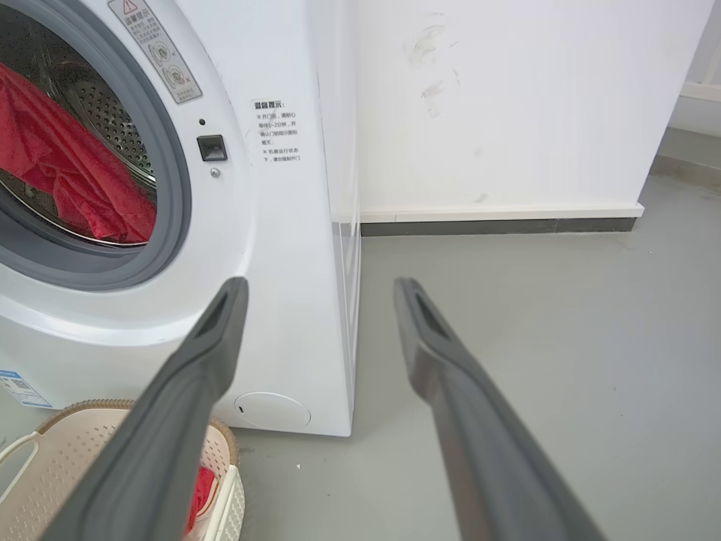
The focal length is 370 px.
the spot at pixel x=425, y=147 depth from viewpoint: 89.1 cm
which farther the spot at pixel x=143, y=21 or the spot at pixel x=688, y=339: the spot at pixel x=688, y=339
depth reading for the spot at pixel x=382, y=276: 90.8 cm
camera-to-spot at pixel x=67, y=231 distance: 47.3 cm
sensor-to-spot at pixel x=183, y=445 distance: 6.3 cm
